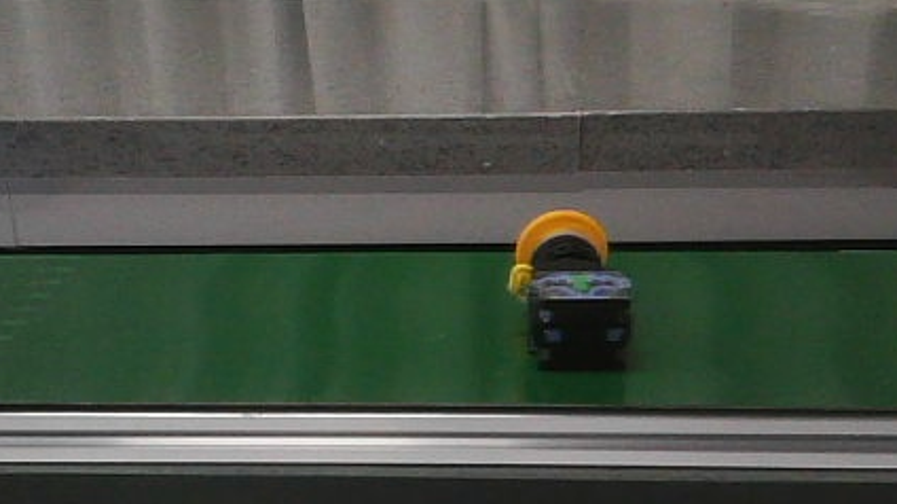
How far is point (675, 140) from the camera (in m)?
0.643
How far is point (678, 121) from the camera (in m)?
0.639
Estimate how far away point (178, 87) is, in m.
1.294
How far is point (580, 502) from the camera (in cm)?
42.0
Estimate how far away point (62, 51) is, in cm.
128.3
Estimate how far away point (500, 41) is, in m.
1.256
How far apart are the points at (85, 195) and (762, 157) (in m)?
0.438
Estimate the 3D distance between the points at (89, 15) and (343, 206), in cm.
76.1
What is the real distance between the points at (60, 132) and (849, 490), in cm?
50.4
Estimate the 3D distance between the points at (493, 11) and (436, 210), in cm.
61.8
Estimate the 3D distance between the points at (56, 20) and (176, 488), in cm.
100.6
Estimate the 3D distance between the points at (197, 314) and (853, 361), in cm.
25.4
